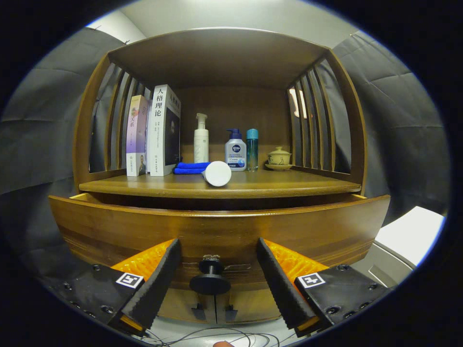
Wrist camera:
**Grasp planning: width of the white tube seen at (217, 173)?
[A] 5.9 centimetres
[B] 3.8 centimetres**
[B] 3.8 centimetres

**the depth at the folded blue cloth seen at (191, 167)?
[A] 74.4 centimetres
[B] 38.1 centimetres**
[B] 38.1 centimetres

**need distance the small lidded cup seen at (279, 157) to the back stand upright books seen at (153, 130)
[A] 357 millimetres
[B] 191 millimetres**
[A] 357 millimetres

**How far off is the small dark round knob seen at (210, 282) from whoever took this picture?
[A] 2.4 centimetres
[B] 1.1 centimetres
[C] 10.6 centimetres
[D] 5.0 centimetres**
[C] 10.6 centimetres

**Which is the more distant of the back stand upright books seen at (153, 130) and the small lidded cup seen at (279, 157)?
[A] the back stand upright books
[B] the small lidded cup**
[B] the small lidded cup

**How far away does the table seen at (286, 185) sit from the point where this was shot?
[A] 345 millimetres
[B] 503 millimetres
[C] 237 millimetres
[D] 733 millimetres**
[C] 237 millimetres

